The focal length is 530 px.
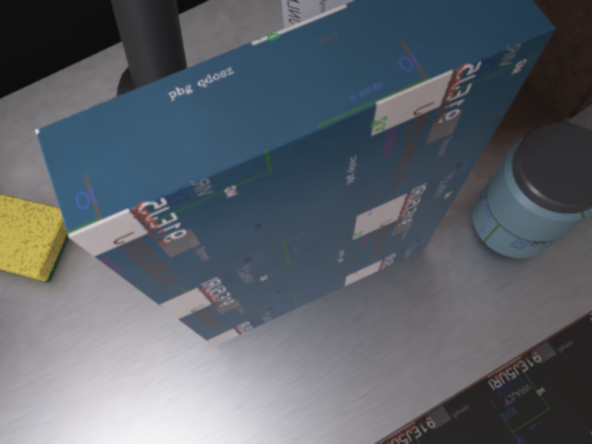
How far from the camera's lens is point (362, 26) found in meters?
0.23

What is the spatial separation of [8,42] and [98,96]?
0.34 m

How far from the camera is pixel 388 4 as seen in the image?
0.23 metres

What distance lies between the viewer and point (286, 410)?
1.490 ft

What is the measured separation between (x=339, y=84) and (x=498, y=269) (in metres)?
0.34

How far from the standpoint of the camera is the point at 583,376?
107.8 cm

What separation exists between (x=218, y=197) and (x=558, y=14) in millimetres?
409

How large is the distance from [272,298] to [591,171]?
256 millimetres

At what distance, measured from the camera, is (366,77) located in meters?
0.22

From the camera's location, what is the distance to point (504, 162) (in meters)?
0.42

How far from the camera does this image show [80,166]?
8.20 inches

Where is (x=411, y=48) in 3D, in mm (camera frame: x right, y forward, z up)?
(48, 222, 73)

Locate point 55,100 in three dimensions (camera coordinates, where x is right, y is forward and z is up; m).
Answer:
(-0.268, 0.581, 0.136)

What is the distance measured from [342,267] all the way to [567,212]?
0.17 metres

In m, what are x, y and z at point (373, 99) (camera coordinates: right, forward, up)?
(0.031, 0.214, 0.050)

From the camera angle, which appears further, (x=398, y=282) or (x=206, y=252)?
(x=398, y=282)

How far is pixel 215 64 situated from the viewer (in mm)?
223

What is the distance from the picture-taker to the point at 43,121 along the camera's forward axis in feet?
1.88

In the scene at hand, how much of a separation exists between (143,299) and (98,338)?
53mm
